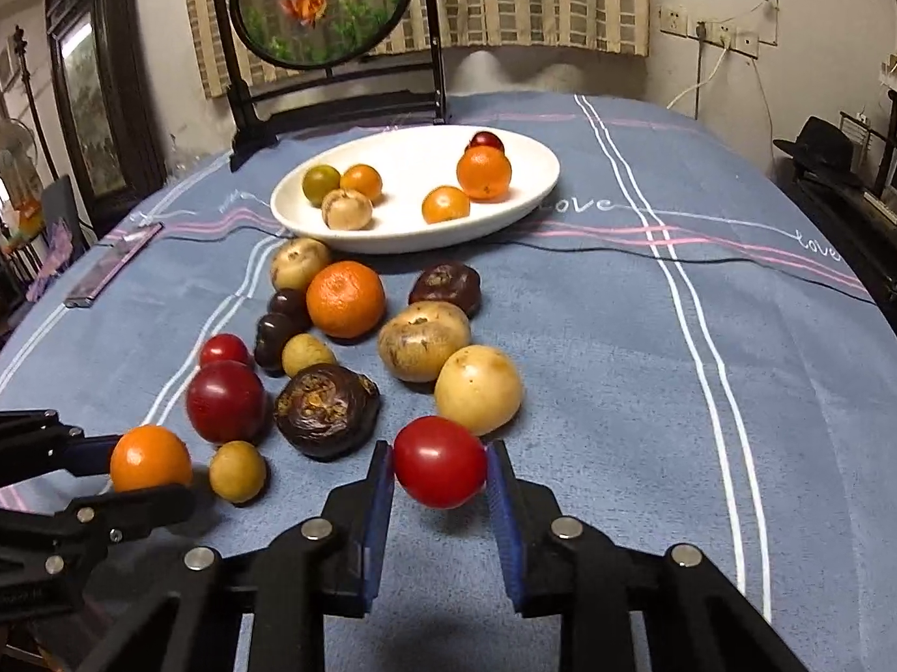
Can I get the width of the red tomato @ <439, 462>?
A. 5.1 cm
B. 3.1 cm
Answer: B. 3.1 cm
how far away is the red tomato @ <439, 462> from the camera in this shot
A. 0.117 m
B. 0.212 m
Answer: A. 0.117 m
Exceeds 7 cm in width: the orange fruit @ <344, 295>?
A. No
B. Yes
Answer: A. No
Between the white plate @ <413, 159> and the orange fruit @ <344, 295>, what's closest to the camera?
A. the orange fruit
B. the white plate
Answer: A. the orange fruit
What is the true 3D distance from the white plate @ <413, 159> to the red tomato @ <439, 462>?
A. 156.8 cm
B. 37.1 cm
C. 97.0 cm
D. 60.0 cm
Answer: B. 37.1 cm
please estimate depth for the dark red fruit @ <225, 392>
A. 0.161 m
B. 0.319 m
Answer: A. 0.161 m
